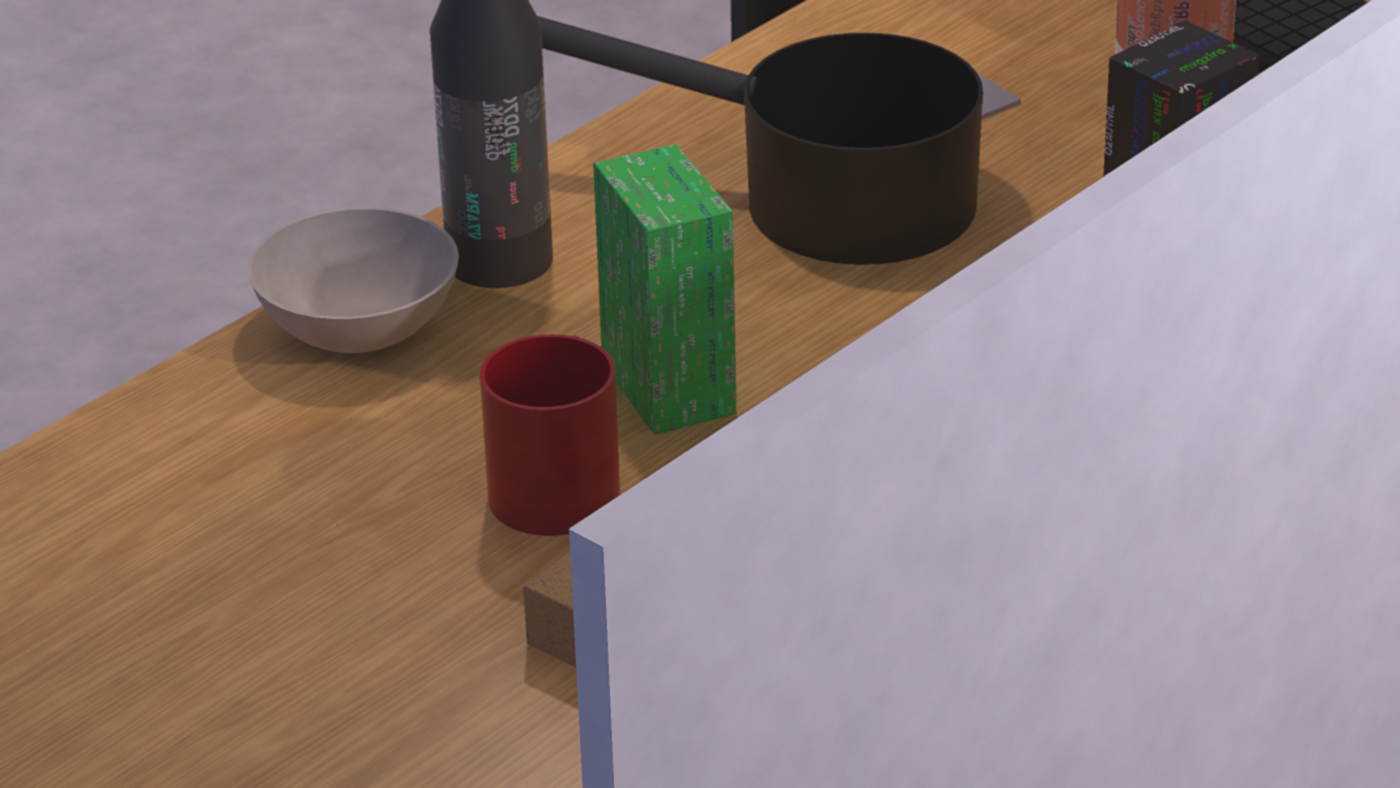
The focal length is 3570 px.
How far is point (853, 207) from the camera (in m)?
2.491
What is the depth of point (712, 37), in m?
4.301
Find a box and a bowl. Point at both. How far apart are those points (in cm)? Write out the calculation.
Box: at (666, 287), depth: about 229.0 cm
Bowl: at (354, 276), depth: about 249.7 cm
Difference across the image: about 22.1 cm
Depth difference = 249.7 - 229.0 = 20.7 cm
Total distance = sqrt(difference across the image^2 + depth difference^2) = sqrt(22.1^2 + 20.7^2) = 30.3 cm
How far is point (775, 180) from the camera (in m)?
2.512
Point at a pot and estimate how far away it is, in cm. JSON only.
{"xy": [839, 111], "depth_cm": 263.3}
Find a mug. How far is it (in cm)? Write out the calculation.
Pixel: (549, 432)
Opposite edges: (546, 334), (554, 535)
Size in the image = sqrt((554 - 546)^2 + (535 - 334)^2) = 201 px
Real size: about 12.9 cm
Distance from the camera = focal length * real size / size in the image = 3570 * 12.9 / 201 = 229.1 cm
